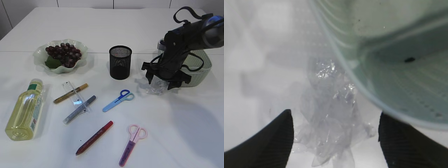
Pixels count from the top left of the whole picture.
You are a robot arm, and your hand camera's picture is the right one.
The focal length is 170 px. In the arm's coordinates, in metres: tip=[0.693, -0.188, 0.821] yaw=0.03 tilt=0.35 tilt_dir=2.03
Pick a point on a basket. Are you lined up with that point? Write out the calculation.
Basket: at (392, 63)
Spot straight below the gripper: (339, 103)
Error right in the picture ≈ 0.044 m
Error up in the picture ≈ 0.034 m
Picture right, in the arm's axes = (cos(yaw), sin(yaw)) = (cos(0.03), sin(0.03)) = (1.000, 0.030)
Picture up, in the arm's axes = (-sin(yaw), cos(yaw)) = (-0.030, 1.000)
Move = error right · picture right + error up · picture up = 0.044 · (1.000, 0.030) + 0.034 · (-0.030, 1.000) = (0.043, 0.035) m
New position = tip + move = (0.693, -0.188) + (0.043, 0.035) = (0.736, -0.153) m
Length of the move = √(0.043² + 0.035²) = 0.055 m
Lined up (within 0.02 m)? 0.055 ≥ 0.02, so no
